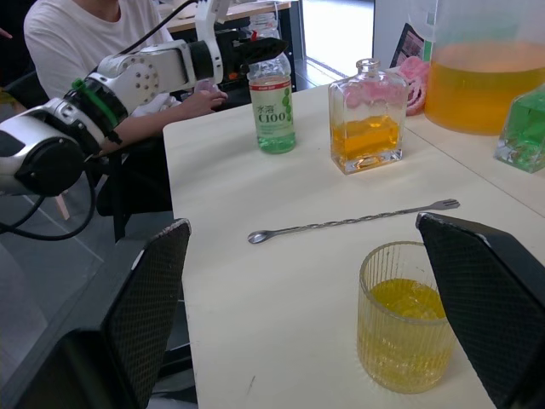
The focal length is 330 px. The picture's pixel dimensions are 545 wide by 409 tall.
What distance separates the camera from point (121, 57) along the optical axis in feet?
1.276

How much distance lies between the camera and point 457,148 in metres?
0.493

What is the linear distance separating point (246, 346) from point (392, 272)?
14.0cm

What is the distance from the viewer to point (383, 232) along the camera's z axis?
37.6 cm

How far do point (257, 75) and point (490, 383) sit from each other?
46.6 cm

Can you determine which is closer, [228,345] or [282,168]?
[228,345]

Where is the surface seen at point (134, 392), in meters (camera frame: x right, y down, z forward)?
(-0.027, 0.037, 0.064)

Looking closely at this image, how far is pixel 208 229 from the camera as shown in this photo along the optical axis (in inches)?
16.35

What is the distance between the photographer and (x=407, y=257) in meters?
0.245

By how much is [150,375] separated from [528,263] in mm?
82

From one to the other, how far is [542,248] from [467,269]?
33.9cm

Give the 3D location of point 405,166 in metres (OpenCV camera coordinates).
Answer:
(0.191, -0.051, 0.474)

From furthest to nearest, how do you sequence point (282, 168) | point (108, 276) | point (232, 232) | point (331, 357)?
point (282, 168), point (232, 232), point (331, 357), point (108, 276)

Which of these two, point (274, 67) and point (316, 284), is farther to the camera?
point (274, 67)

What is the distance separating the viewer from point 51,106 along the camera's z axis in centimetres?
35.9

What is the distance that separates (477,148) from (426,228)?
1.545ft

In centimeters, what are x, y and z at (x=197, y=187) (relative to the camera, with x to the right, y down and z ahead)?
(-10.8, -2.1, 48.9)

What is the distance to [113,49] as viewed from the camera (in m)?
0.892

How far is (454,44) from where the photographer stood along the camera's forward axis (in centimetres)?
48.9

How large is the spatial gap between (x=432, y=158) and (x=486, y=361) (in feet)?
1.513

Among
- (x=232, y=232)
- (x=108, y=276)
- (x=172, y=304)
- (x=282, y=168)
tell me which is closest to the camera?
(x=108, y=276)

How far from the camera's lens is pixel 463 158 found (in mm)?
473

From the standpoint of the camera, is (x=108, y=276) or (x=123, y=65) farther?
(x=123, y=65)
